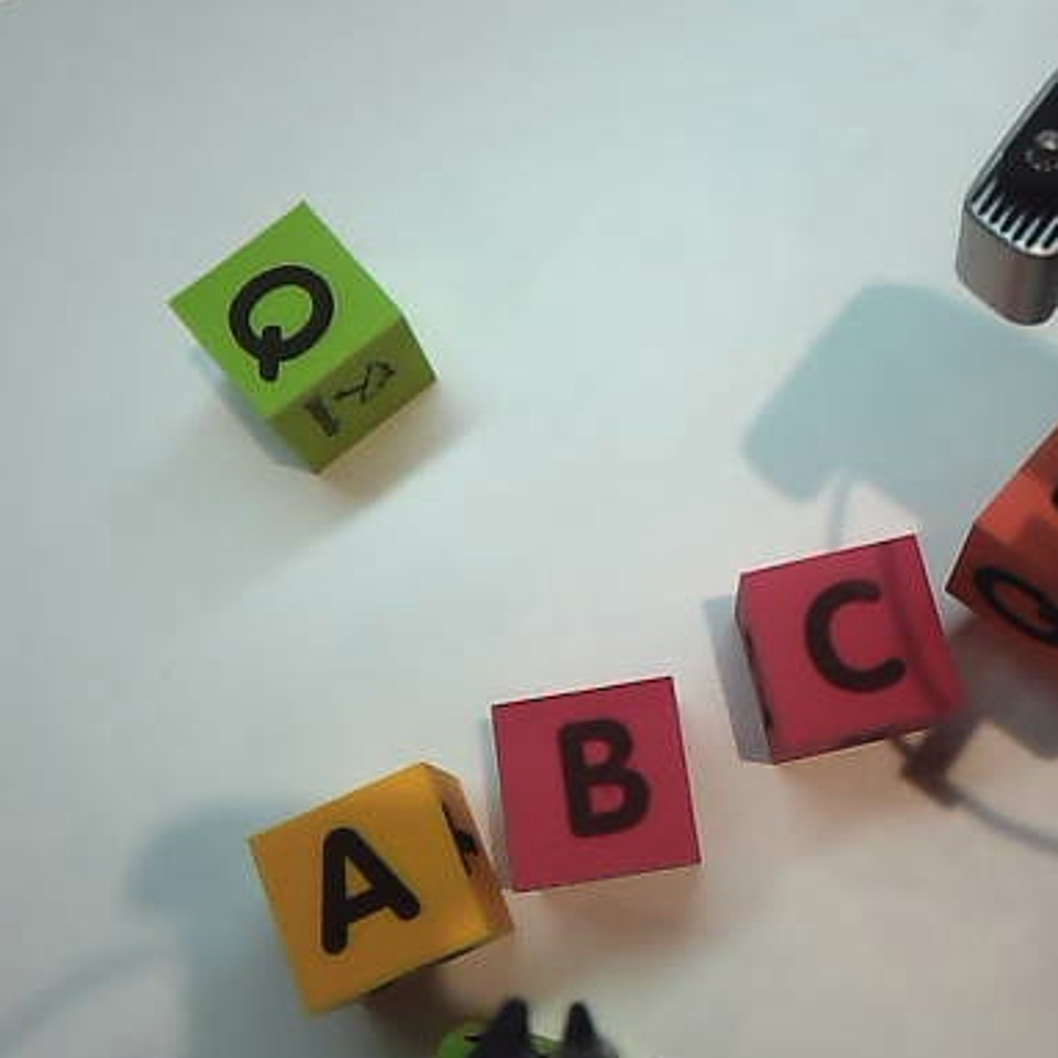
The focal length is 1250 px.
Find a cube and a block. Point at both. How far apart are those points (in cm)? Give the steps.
Cube: pixel (841, 628), depth ≈ 34.5 cm
Block: pixel (294, 319), depth ≈ 37.5 cm
Difference in the image plane ≈ 18.3 cm
Depth difference = 37.5 − 34.5 = 3.0 cm
Distance = √(difference in the image plane² + depth difference²) = √(18.3² + 3.0²) = 18.5 cm
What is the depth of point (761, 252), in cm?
43.1
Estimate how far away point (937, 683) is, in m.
0.34
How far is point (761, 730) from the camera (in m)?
0.39
